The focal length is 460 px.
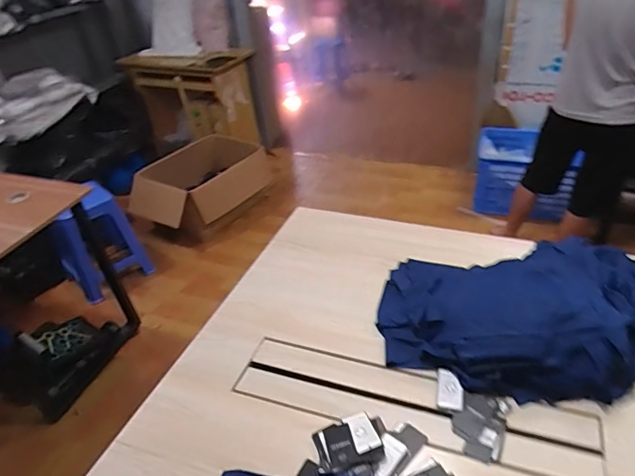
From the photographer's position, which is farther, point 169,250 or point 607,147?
point 169,250

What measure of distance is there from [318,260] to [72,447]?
1260mm

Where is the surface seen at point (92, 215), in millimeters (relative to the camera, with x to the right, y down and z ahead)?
(-1000, -101, 2165)

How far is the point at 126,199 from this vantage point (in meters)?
2.759

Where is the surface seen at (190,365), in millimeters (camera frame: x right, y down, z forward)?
(-270, 272, 1016)

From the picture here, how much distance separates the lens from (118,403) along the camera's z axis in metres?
1.875

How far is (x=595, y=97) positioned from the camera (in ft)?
5.259

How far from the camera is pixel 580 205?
2041mm

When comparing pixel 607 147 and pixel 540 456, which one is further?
pixel 607 147

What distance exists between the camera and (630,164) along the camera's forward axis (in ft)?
5.962

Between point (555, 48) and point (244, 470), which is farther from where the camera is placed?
point (555, 48)

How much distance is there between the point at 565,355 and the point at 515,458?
212mm

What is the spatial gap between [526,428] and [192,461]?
1.963ft

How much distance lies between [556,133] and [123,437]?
6.119 ft

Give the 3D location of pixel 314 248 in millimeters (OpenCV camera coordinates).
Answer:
(-7, 29, 1289)

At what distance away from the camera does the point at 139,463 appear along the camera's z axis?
842mm

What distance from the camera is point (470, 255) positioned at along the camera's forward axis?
3.807 ft

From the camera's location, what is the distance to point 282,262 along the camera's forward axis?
1254 mm

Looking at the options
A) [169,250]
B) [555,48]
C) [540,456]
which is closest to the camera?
[540,456]

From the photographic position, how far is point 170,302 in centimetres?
225.0

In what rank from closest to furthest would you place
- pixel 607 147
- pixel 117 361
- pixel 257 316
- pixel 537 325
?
pixel 537 325 < pixel 257 316 < pixel 607 147 < pixel 117 361

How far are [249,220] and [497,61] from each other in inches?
64.43

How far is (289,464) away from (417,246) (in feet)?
2.166
